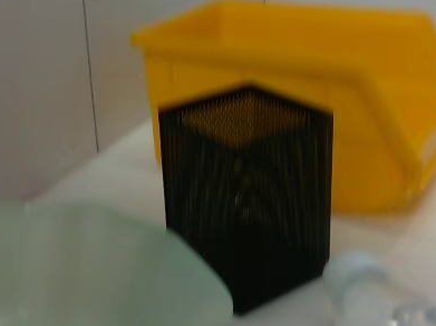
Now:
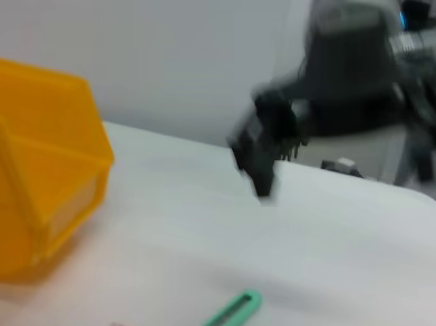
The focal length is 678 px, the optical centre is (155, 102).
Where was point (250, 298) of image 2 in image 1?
out of view
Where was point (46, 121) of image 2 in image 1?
[387, 59]
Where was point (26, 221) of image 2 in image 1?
[396, 158]
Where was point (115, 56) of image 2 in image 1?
out of view
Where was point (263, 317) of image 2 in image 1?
out of view
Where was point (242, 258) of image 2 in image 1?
out of view
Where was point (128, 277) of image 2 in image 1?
out of view
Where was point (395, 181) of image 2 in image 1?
out of view
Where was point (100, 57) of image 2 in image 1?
out of view
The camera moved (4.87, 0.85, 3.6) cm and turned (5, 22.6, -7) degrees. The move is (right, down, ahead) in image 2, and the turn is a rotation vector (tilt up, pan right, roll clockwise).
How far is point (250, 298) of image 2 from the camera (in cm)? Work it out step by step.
Same point in image 1: out of view, so can't triangulate
Estimated depth: about 48.0 cm
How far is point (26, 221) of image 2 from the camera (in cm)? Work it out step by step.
Same point in image 1: (396, 158)
Lens distortion: small
Without the rotation = (396, 158) rotated by (-5, -22.6, 7) degrees = (109, 226)
Shift in x = 109 - 26 = 83 px
Pixels from centre = 109 - 155 = -46 px
Depth = (focal length * move right - pixels from centre * move ahead) / shift = (678 * 4.87 - (-46) * 3.6) / 83 = (3301.86 - (-165.6)) / 83 = 3467.46 / 83 = 41.8 cm
